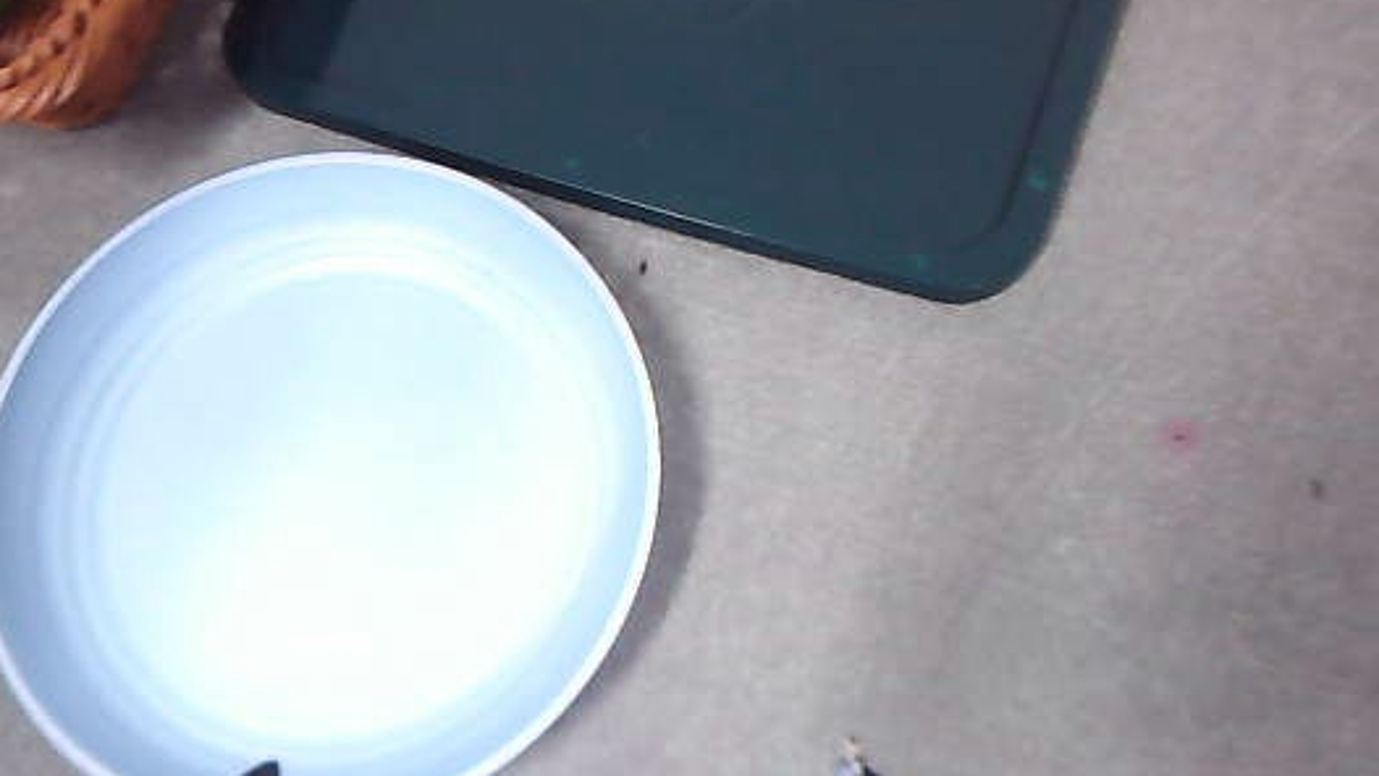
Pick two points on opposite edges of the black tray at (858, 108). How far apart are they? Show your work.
Real size ~ 23.6 cm
Edge pixels: (310, 120), (1081, 120)
Size in the image = 1081 - 310 = 771 px
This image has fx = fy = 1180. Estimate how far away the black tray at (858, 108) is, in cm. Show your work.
Depth = focal length * real size / size in the image = 1180 * 23.6 / 771 = 36.1 cm
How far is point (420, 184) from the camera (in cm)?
35.0
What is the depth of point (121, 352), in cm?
37.4
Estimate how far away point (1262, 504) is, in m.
0.32
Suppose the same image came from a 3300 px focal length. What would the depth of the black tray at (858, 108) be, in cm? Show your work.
Depth = focal length * real size / size in the image = 3300 * 23.6 / 771 = 101.0 cm
